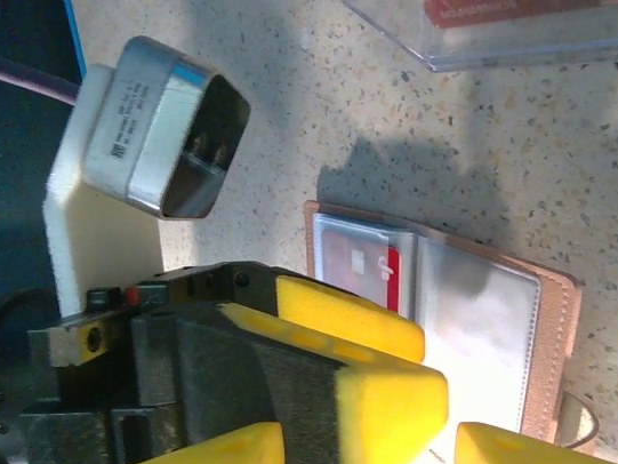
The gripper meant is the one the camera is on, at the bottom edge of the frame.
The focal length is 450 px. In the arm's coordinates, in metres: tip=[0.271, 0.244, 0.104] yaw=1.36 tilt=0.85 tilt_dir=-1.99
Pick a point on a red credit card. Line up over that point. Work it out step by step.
Red credit card: at (362, 268)
Where the gripper would land: (376, 440)
Offset right in the picture ≈ -0.092 m
Offset up in the picture ≈ 0.004 m
Picture right, in the arm's axes = (cos(yaw), sin(yaw)) = (cos(1.36), sin(1.36)) = (0.209, 0.978)
Picture up, in the arm's axes = (-sin(yaw), cos(yaw)) = (-0.978, 0.209)
Move = offset right · picture right + offset up · picture up = -0.092 · (0.209, 0.978) + 0.004 · (-0.978, 0.209) = (-0.023, -0.089) m
Target = tip + move = (0.271, 0.244) + (-0.023, -0.089) = (0.248, 0.155) m
Distance to move = √((-0.023)² + (-0.089)²) = 0.092 m
Lined up already (within 0.02 m)? 0.092 ≥ 0.02, so no
